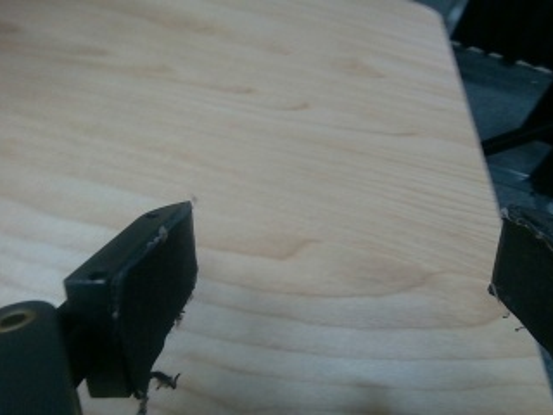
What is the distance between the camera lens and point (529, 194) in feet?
3.420

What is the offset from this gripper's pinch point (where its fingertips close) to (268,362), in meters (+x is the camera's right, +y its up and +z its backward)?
(-0.020, -0.039, -0.004)

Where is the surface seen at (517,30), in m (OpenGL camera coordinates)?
(0.957, 0.704, -1.408)

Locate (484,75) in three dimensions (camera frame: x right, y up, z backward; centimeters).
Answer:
(86.8, 55.1, -149.3)

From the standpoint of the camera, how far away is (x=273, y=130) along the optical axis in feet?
0.643

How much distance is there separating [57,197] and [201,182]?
53mm

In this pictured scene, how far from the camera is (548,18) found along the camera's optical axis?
1363mm

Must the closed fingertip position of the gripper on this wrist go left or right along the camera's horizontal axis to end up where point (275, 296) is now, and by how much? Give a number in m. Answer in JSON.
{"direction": "left", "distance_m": 0.018}

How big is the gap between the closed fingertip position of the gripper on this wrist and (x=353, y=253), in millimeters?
41

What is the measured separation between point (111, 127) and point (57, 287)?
0.274ft

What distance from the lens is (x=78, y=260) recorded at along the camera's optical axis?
130 mm

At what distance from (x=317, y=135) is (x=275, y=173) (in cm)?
4.0

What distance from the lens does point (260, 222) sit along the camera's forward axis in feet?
0.500

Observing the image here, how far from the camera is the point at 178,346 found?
0.115 metres

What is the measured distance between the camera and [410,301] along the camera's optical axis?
0.451 feet

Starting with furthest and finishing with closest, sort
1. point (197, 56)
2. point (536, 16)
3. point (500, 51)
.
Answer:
point (500, 51)
point (536, 16)
point (197, 56)

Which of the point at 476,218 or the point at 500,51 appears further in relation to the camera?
the point at 500,51

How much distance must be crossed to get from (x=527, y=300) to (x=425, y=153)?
137 mm

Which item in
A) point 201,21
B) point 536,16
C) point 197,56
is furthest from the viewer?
point 536,16

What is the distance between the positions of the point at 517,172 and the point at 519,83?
2.081 feet

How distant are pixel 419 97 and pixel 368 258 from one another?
0.150 m

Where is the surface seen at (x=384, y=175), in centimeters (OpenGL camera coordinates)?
(5.5, 1.6, -18.5)

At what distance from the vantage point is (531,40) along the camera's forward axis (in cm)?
142.6

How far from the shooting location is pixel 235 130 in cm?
19.1

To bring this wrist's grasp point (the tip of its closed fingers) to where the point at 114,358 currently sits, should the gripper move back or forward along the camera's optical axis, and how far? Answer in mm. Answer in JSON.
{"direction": "back", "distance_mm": 45}

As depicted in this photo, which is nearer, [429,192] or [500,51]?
[429,192]

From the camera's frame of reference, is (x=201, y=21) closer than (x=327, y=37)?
Yes
